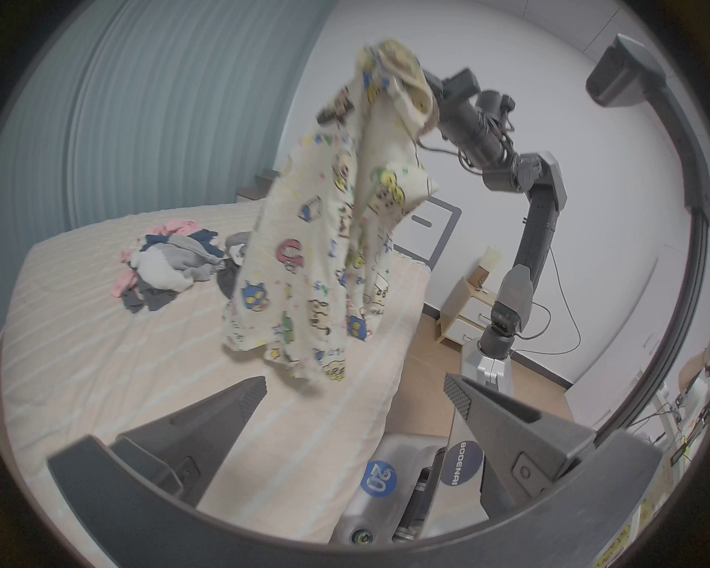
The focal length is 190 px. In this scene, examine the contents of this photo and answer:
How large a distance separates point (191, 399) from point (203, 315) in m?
0.219

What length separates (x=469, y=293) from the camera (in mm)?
1110

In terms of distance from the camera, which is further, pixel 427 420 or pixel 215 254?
pixel 427 420

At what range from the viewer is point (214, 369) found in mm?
302

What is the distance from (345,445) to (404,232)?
1308mm

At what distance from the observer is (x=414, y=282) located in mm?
965

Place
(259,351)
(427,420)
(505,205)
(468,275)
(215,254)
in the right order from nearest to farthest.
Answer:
(259,351), (215,254), (427,420), (505,205), (468,275)

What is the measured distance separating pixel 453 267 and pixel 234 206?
162.8 cm

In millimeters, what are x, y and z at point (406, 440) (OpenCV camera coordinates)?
(156, 460, 456)

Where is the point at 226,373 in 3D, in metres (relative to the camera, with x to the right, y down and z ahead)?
(-0.245, 0.172, 0.307)

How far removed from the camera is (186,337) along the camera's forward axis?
1.069 ft

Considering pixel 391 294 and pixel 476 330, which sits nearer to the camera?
pixel 391 294

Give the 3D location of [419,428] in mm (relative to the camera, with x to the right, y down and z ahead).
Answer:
(295, 655, 716)

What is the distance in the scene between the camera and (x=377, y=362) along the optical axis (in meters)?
0.465

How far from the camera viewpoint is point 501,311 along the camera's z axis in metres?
0.377

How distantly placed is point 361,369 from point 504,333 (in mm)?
358

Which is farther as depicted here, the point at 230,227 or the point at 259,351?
the point at 230,227

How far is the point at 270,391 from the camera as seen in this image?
0.312m

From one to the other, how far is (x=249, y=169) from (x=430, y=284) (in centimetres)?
191.7

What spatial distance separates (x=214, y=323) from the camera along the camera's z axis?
0.387 m

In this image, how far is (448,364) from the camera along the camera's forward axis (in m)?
1.115

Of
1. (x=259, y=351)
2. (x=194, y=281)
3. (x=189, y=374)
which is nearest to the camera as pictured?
(x=189, y=374)

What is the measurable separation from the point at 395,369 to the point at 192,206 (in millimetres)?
1751
